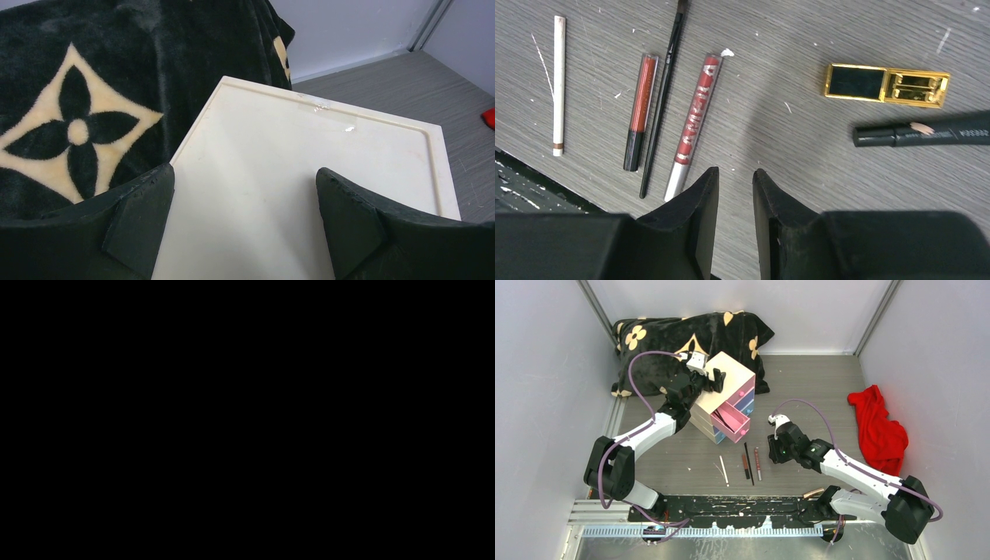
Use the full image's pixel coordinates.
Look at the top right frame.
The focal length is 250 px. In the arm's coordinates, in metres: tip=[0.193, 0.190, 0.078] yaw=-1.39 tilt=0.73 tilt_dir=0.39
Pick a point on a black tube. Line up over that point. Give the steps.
Black tube: pixel (921, 131)
Where the gripper would land: (750, 152)
Gap right in the picture ≈ 0.121 m
Gap up in the picture ≈ 0.023 m
Picture right, in the arm's axes = (cos(yaw), sin(yaw)) = (cos(-1.39), sin(-1.39)) = (0.180, -0.984)
Picture up, in the arm's axes = (-sin(yaw), cos(yaw)) = (0.984, 0.180)
Move = gap right * picture right + gap up * picture up = 0.121 * (0.180, -0.984) + 0.023 * (0.984, 0.180) = (0.044, -0.115) m
New position = tip + move = (0.193, 0.190) + (0.044, -0.115) = (0.237, 0.075) m
Length of the move = sqrt(0.044^2 + (-0.115)^2) = 0.123 m
Already lined up (within 0.02 m)? 0.123 >= 0.02, so no
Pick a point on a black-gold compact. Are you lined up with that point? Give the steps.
Black-gold compact: pixel (886, 85)
Where the gripper would land: (750, 152)
Gap right in the picture ≈ 0.094 m
Gap up in the picture ≈ 0.053 m
Picture right, in the arm's axes = (cos(yaw), sin(yaw)) = (cos(-1.39), sin(-1.39)) = (0.180, -0.984)
Picture up, in the arm's axes = (-sin(yaw), cos(yaw)) = (0.984, 0.180)
Move = gap right * picture right + gap up * picture up = 0.094 * (0.180, -0.984) + 0.053 * (0.984, 0.180) = (0.069, -0.083) m
New position = tip + move = (0.193, 0.190) + (0.069, -0.083) = (0.262, 0.107) m
Length of the move = sqrt(0.069^2 + (-0.083)^2) = 0.108 m
Lined up (within 0.02 m)? 0.108 >= 0.02, so no
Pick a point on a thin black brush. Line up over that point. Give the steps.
Thin black brush: pixel (663, 99)
Where the gripper would land: (750, 152)
Gap right in the picture ≈ -0.074 m
Gap up in the picture ≈ 0.044 m
Picture right, in the arm's axes = (cos(yaw), sin(yaw)) = (cos(-1.39), sin(-1.39)) = (0.180, -0.984)
Picture up, in the arm's axes = (-sin(yaw), cos(yaw)) = (0.984, 0.180)
Move = gap right * picture right + gap up * picture up = -0.074 * (0.180, -0.984) + 0.044 * (0.984, 0.180) = (0.030, 0.081) m
New position = tip + move = (0.193, 0.190) + (0.030, 0.081) = (0.223, 0.271) m
Length of the move = sqrt(0.030^2 + 0.081^2) = 0.086 m
Already lined up (within 0.02 m)? 0.086 >= 0.02, so no
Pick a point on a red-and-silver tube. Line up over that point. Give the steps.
Red-and-silver tube: pixel (693, 125)
Where the gripper would land: (750, 152)
Gap right in the picture ≈ -0.046 m
Gap up in the picture ≈ 0.024 m
Picture right, in the arm's axes = (cos(yaw), sin(yaw)) = (cos(-1.39), sin(-1.39)) = (0.180, -0.984)
Picture up, in the arm's axes = (-sin(yaw), cos(yaw)) = (0.984, 0.180)
Move = gap right * picture right + gap up * picture up = -0.046 * (0.180, -0.984) + 0.024 * (0.984, 0.180) = (0.015, 0.050) m
New position = tip + move = (0.193, 0.190) + (0.015, 0.050) = (0.208, 0.240) m
Length of the move = sqrt(0.015^2 + 0.050^2) = 0.052 m
Already lined up (within 0.02 m)? 0.052 >= 0.02, so no
